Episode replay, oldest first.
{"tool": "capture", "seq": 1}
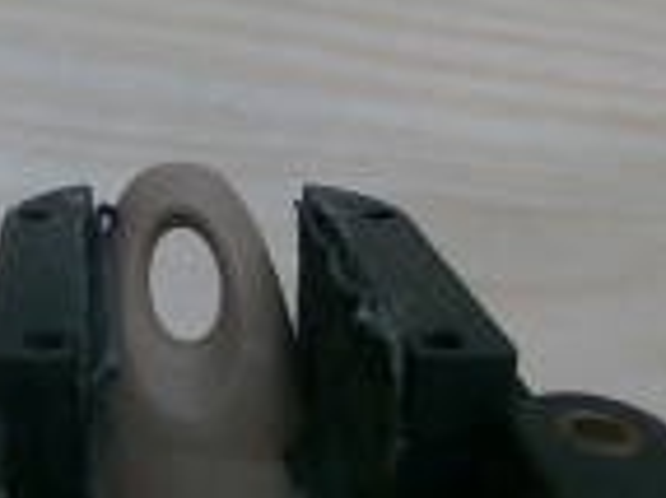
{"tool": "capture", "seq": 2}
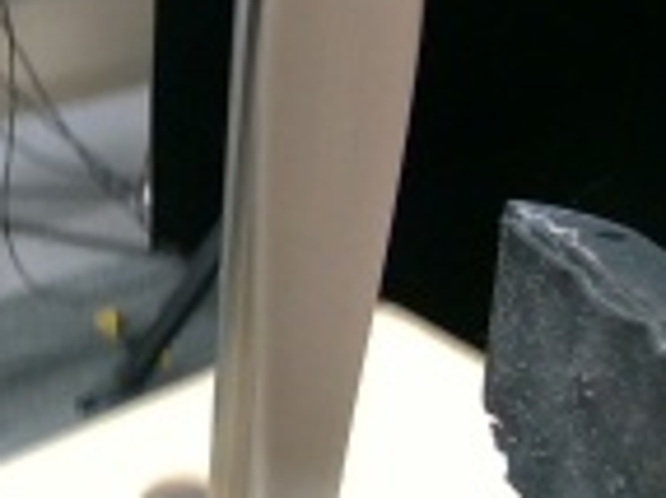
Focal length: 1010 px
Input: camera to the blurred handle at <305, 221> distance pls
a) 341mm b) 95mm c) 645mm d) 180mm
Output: d
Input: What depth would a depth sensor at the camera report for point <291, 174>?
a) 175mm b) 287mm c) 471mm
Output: a
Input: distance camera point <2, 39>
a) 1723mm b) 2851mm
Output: a
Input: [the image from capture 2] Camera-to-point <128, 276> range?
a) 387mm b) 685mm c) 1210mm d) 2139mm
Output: d
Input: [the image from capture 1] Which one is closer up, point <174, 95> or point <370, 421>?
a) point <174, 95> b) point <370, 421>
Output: b
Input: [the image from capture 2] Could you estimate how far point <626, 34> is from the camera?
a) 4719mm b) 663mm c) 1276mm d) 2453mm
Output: c
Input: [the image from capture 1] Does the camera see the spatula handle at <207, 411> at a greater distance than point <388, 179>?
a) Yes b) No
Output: b
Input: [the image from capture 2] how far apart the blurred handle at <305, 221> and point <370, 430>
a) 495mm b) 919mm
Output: a
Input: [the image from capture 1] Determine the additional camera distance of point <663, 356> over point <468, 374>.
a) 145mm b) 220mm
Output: a
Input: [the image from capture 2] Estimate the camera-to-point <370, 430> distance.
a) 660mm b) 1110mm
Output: a
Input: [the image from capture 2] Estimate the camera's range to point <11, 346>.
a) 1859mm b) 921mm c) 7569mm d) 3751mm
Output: a
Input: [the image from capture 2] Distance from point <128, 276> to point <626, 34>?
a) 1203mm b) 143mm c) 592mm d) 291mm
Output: a
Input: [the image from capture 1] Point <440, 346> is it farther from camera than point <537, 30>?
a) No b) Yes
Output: a
